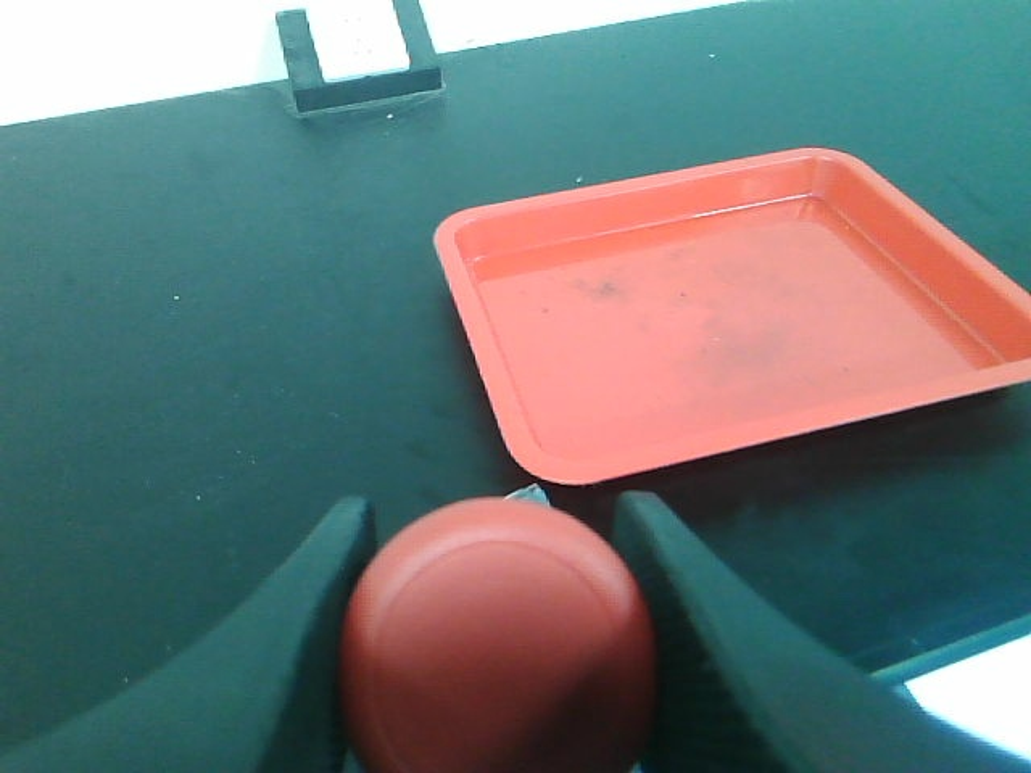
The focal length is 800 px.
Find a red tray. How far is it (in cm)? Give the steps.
Pixel: (656, 321)
Edges: (476, 357), (968, 248)
Size in the image = sqrt((968 - 476)^2 + (357 - 248)^2) = 504 px
True size ≈ 32.7 cm
Depth = focal length * true size / size in the image = 800 * 32.7 / 504 = 51.9 cm
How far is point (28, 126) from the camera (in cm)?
80.2
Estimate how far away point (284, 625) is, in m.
0.082
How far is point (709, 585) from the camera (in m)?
0.091
